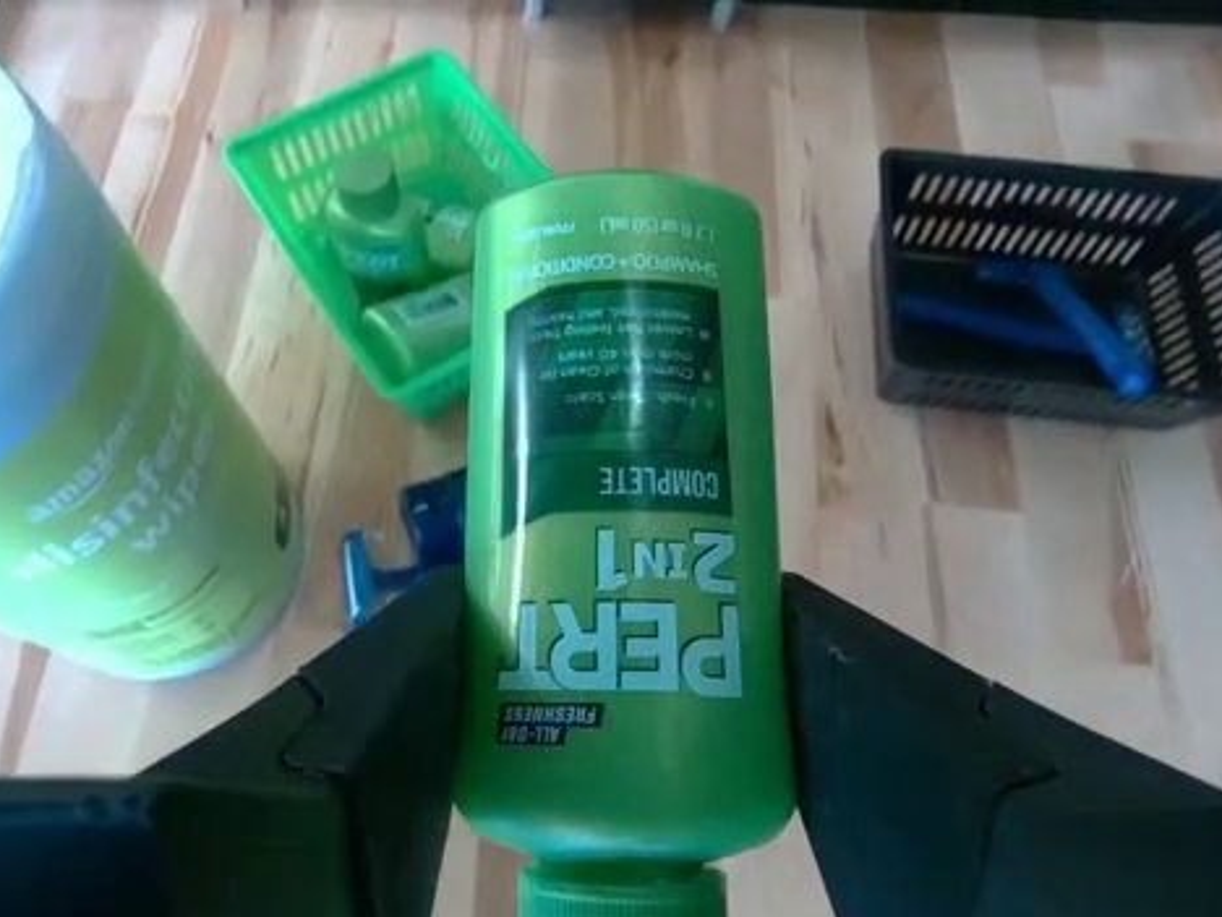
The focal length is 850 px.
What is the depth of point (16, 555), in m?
0.199
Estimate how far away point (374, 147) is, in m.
0.398
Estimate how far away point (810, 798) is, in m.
0.088
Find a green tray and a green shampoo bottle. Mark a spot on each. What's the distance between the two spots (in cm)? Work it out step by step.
Green tray: pixel (419, 113), depth ≈ 40.2 cm
Green shampoo bottle: pixel (627, 761), depth ≈ 8.6 cm
Gap in the image plane ≈ 21.2 cm
Depth gap = 40.2 - 8.6 = 31.6 cm
Straight-line distance = √(gap in the image plane² + depth gap²) = √(21.2² + 31.6²) = 38.1 cm
